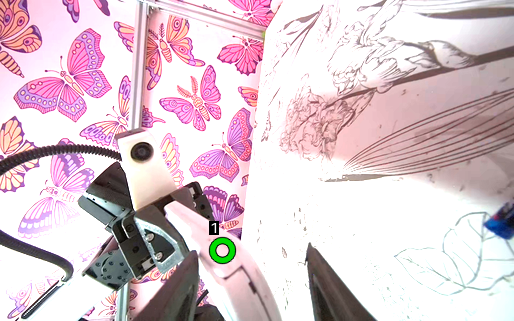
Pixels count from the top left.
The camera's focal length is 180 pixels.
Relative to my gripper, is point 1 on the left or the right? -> left
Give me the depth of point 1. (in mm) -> 87
